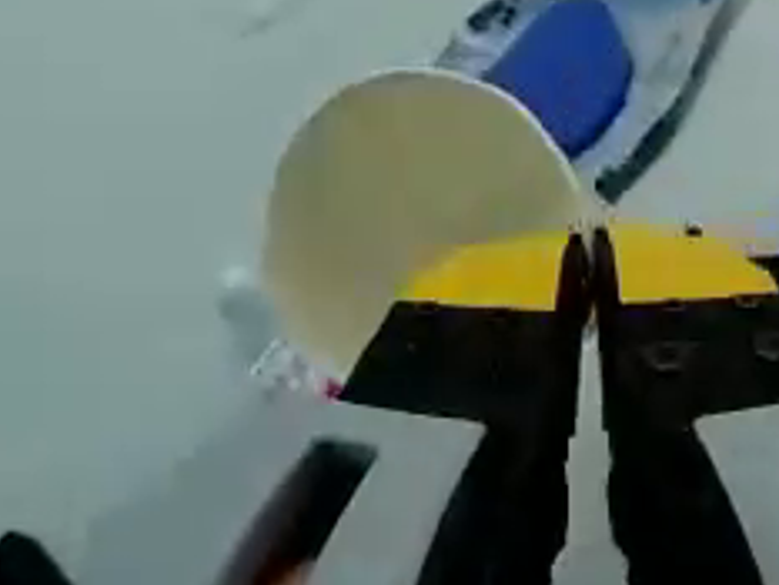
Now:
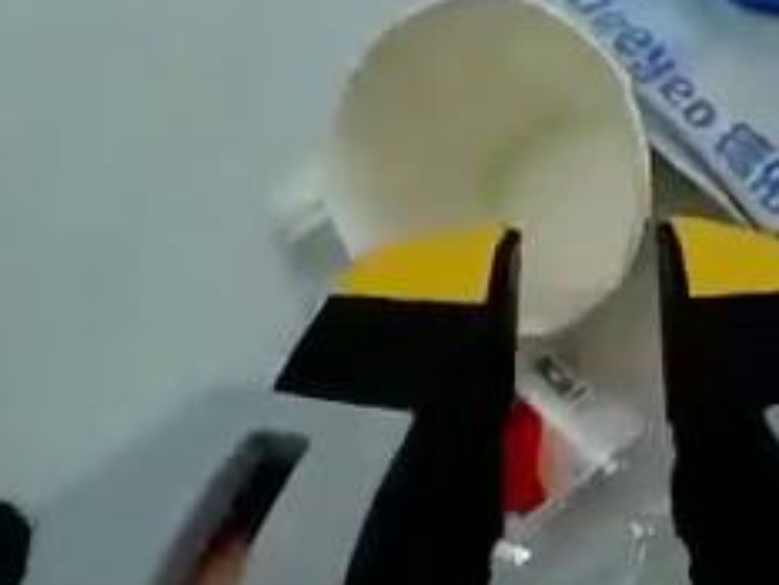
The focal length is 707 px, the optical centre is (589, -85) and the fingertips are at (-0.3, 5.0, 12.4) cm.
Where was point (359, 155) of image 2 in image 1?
[288, 239]
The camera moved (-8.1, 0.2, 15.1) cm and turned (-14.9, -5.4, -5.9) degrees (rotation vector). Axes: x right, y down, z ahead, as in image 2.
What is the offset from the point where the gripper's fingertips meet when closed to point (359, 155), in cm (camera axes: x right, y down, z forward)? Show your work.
Match in image 1: (288, 239)
Lens distortion: too large to triangulate
Depth ≈ 14.5 cm
Right of the camera ≈ -5.1 cm
Down from the camera ≈ 5.3 cm
Offset = (right, down, depth) - fingertips = (-5.1, 5.3, 14.5) - (-0.3, 5.0, 12.4) = (-4.8, 0.3, 2.1) cm
If I closed now, would that point be between the fingertips? no
